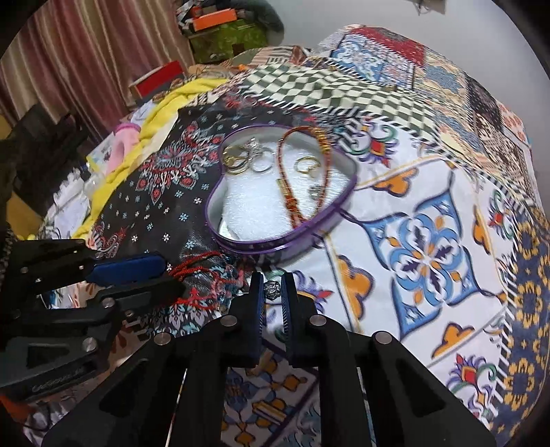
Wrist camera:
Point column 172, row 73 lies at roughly 0.81 metres from the camera.
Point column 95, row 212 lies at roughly 0.35 metres from the camera.
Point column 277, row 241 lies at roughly 0.11 metres from the camera.
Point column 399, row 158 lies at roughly 0.14 metres from the camera.
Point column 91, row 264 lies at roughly 0.10 metres from the camera.
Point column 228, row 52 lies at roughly 1.05 metres from the camera.
